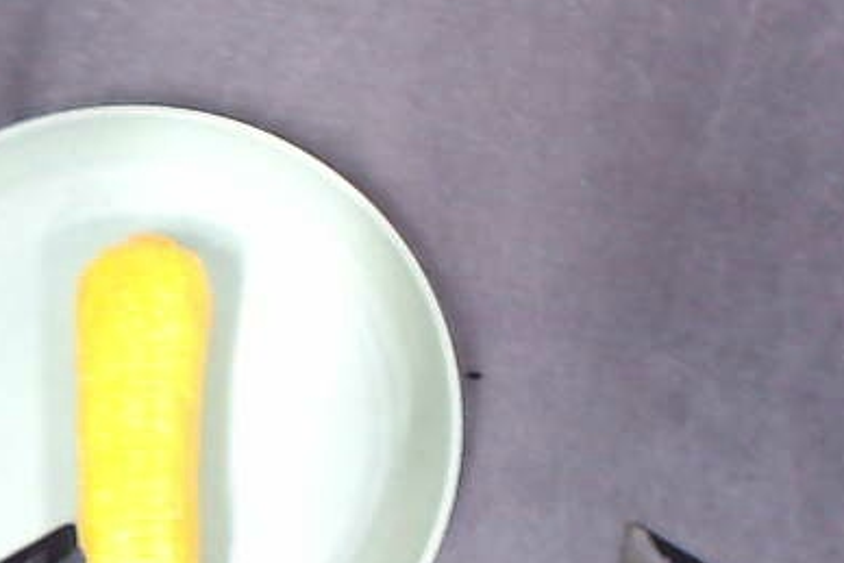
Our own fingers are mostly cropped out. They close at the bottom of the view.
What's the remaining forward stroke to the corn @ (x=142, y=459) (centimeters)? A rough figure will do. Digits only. 13
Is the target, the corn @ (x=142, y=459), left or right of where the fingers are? left
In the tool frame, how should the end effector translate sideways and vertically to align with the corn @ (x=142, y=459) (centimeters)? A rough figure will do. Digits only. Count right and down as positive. [-6, 5]
